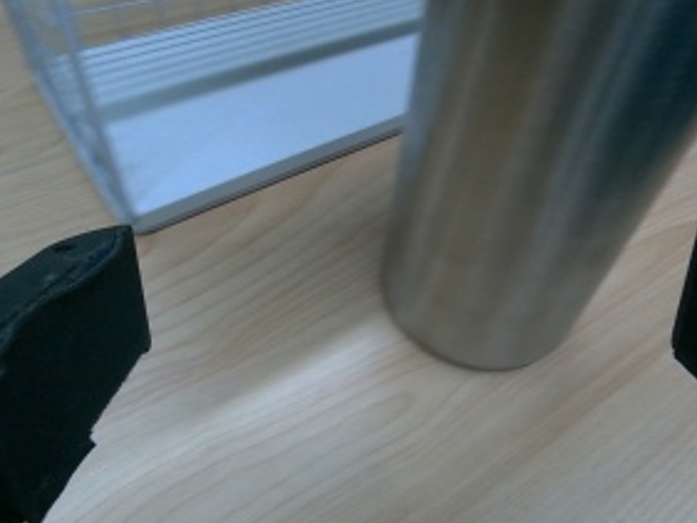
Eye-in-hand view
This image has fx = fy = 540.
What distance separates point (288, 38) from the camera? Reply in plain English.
352 mm or so.
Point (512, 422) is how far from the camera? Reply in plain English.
Looks like 208 mm.
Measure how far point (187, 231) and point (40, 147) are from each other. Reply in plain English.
Best guess: 106 mm.
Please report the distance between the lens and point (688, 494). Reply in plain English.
Around 193 mm.
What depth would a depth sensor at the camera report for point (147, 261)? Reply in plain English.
It's about 246 mm away.
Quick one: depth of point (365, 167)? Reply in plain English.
Looks like 298 mm.
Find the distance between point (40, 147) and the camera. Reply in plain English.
Depth: 292 mm.
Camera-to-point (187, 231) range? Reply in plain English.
257 mm from the camera.
